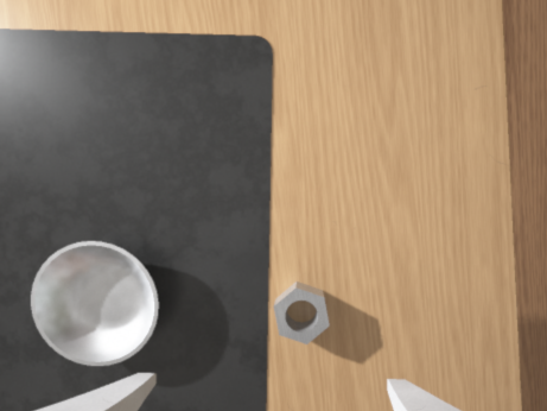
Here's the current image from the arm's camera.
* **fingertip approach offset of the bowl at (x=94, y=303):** 0.11 metres
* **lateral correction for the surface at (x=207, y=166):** Left
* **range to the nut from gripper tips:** 0.11 metres
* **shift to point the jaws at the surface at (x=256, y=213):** Left by 0.03 metres and up by 0.07 metres
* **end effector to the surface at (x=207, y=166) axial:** 0.12 metres
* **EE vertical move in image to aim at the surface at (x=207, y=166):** Up
